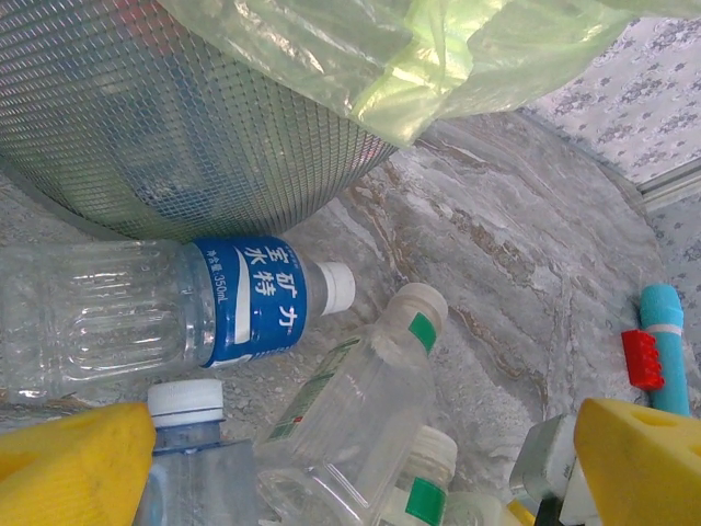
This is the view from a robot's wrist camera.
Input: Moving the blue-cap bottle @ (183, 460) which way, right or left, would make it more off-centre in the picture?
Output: left
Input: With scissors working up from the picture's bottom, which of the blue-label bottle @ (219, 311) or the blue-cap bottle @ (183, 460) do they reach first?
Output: the blue-cap bottle
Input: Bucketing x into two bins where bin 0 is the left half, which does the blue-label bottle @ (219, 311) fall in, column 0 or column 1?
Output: column 0
